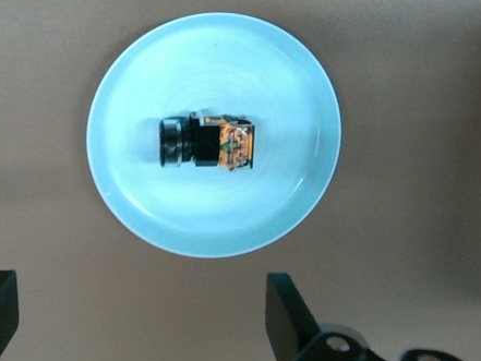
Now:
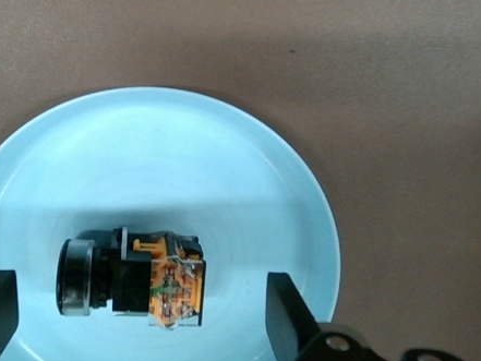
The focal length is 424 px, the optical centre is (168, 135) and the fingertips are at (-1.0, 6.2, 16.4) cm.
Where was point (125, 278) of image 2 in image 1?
[203, 137]
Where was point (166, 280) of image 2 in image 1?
[229, 139]
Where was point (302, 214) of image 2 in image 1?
[315, 96]
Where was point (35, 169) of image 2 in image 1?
[135, 77]
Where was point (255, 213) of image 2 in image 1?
[283, 97]
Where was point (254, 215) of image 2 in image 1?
[282, 99]
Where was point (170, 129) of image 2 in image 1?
[223, 43]
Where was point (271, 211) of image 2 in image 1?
[293, 95]
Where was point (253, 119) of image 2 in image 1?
[279, 31]
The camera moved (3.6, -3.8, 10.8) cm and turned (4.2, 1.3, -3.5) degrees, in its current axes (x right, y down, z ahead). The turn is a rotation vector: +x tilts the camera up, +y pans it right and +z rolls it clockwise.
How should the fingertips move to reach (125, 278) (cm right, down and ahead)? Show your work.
In image 1: (203, 137)
Lens distortion: small
With the camera's turn undone = (203, 137) rotated by (-4.2, -1.3, 3.5) degrees = (192, 170)
Disparity in y = 170 - 278 = -108 px
Pixels from centre = 170 - 135 = 35 px
Depth = (focal length * move down - pixels from centre * move ahead) / disparity = (424 * (-3.8) - 35 * 10.8) / (-108) = (-1611.2 - 378) / (-108) = -1989.2 / (-108) = 18.4 cm
Right of the camera = (x - centre x) * depth / focal length = (125 - 168) * 18.4 / 424 = -1.9 cm
Down from the camera = (y - centre y) * depth / focal length = (278 - 135) * 18.4 / 424 = 6.2 cm
Offset = (right, down, depth) - fingertips = (-1.9, 6.2, 18.4) - (-1.0, 6.2, 16.4) = (-0.9, 0.0, 2.0) cm
Between the fingers? no
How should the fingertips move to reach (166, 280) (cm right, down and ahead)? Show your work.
In image 1: (229, 139)
Lens distortion: small
With the camera's turn undone = (229, 139) rotated by (-4.2, -1.3, 3.5) degrees = (218, 174)
Disparity in y = 174 - 280 = -106 px
Pixels from centre = 174 - 135 = 39 px
Depth = (focal length * move down - pixels from centre * move ahead) / disparity = (424 * (-3.8) - 39 * 10.8) / (-106) = (-1611.2 - 421.2) / (-106) = -2032.4 / (-106) = 19.2 cm
Right of the camera = (x - centre x) * depth / focal length = (166 - 168) * 19.2 / 424 = -0.1 cm
Down from the camera = (y - centre y) * depth / focal length = (280 - 135) * 19.2 / 424 = 6.6 cm
Offset = (right, down, depth) - fingertips = (-0.1, 6.6, 19.2) - (-1.0, 6.2, 16.4) = (0.9, 0.4, 2.8) cm
Between the fingers? no
